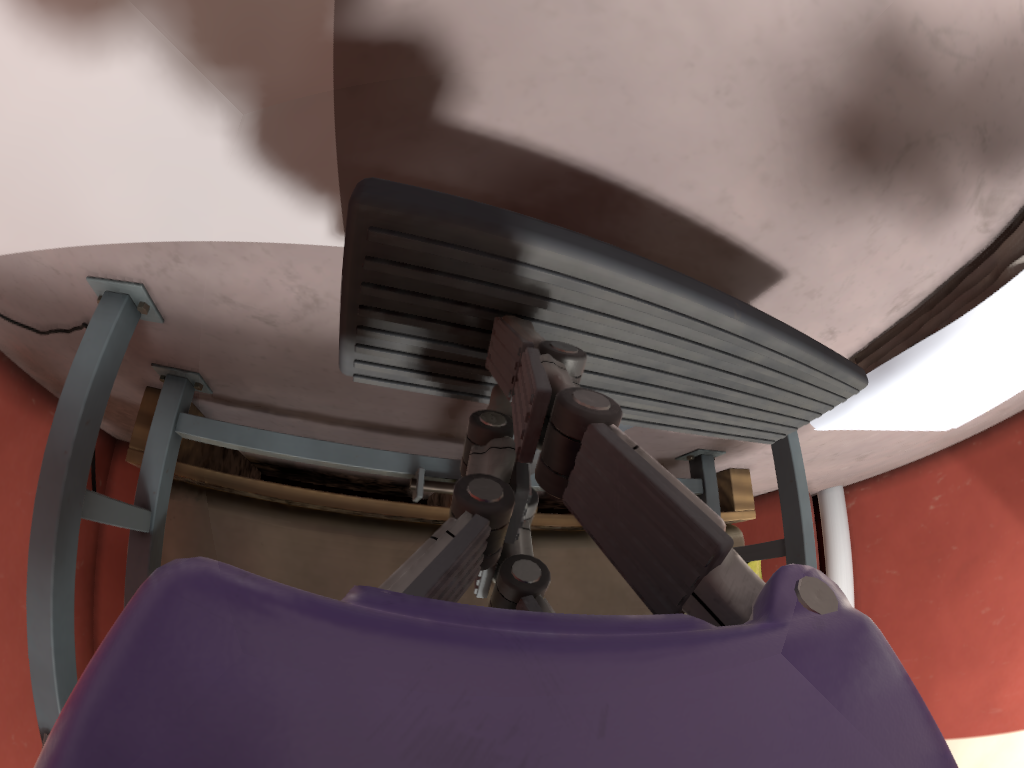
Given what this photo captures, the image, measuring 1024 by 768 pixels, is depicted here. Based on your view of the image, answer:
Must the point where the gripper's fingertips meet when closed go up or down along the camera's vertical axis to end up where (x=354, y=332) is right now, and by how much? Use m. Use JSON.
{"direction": "up", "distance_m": 0.035}

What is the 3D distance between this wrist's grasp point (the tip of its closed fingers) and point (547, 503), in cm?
120.2

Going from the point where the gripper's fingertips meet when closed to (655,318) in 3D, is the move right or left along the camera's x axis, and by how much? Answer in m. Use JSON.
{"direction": "right", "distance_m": 0.057}

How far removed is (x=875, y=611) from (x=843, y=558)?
1.258 ft

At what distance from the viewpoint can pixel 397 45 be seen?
5.20 inches

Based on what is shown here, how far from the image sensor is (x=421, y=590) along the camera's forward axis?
6.2 centimetres

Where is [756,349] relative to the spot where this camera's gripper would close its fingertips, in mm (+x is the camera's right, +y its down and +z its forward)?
(114, -31, 13)

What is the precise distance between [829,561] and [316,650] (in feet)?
7.390

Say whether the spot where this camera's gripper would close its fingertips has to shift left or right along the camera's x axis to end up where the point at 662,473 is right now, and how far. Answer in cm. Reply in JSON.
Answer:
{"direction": "right", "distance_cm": 2.7}

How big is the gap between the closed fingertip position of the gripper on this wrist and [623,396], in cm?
7.4

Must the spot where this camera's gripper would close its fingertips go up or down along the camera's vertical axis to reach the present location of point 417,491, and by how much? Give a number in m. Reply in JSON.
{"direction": "down", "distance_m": 0.121}

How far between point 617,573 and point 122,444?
1.545 m

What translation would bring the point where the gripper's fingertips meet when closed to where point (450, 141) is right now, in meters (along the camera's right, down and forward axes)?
(-0.032, -0.146, 0.039)

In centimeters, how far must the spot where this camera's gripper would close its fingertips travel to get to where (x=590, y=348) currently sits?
4.7

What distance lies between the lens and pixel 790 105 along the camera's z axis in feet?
0.460

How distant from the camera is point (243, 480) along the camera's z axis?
1.630ft

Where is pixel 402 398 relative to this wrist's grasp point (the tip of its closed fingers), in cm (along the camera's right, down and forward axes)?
(-13.9, 0.3, 35.2)

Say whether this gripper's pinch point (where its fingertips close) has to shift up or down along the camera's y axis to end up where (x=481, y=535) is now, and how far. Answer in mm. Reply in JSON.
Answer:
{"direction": "down", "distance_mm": 17}

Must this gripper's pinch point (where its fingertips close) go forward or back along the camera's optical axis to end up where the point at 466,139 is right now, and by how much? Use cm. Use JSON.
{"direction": "forward", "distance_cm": 3.9}

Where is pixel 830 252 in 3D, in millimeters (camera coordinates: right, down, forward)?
(253, -105, 234)
